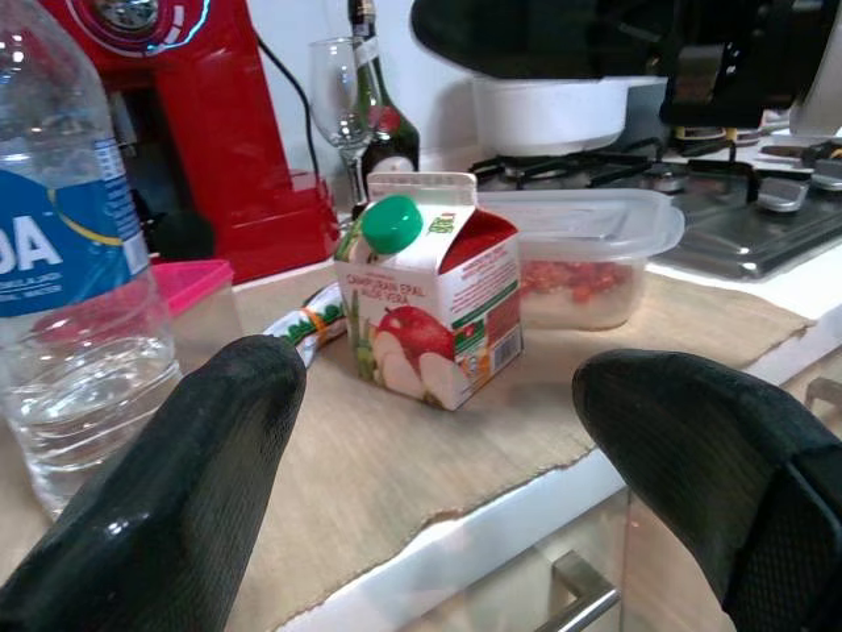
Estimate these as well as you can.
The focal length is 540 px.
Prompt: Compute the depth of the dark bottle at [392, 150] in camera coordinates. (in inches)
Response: 23.9 inches from the camera.

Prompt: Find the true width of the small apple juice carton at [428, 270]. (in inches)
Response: Probably around 3.4 inches.

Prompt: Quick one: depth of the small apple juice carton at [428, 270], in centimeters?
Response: The small apple juice carton at [428, 270] sits about 22.4 centimeters away.

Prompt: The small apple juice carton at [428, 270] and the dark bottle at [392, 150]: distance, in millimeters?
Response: They're about 420 millimeters apart.

